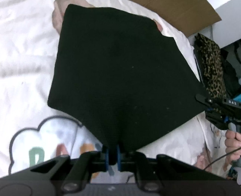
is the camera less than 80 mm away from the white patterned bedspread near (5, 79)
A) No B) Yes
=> A) No
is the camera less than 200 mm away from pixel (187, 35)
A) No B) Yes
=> A) No
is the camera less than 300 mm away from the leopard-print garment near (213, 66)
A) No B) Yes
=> A) No
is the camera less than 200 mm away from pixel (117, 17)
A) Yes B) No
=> B) No
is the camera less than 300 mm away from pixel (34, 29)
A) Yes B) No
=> A) Yes
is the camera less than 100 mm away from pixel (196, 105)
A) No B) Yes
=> A) No
